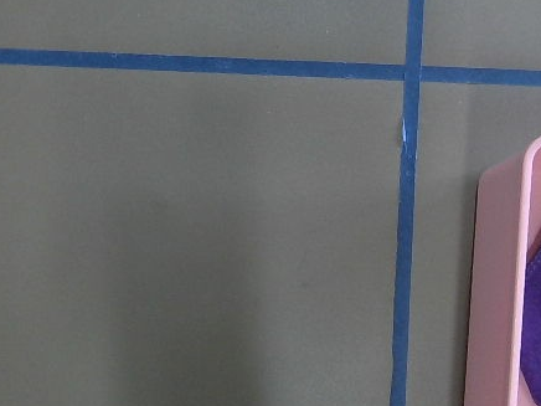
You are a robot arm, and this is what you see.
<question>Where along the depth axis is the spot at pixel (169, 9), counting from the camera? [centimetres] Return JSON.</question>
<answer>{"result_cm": 37.4}</answer>
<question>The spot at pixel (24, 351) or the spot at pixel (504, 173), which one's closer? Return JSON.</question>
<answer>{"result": "spot at pixel (504, 173)"}</answer>
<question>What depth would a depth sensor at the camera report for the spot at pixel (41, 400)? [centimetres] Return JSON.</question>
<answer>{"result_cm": 38.2}</answer>
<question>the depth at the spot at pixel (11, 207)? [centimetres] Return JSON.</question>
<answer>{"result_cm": 38.2}</answer>
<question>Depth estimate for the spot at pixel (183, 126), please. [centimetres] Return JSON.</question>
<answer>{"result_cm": 37.4}</answer>
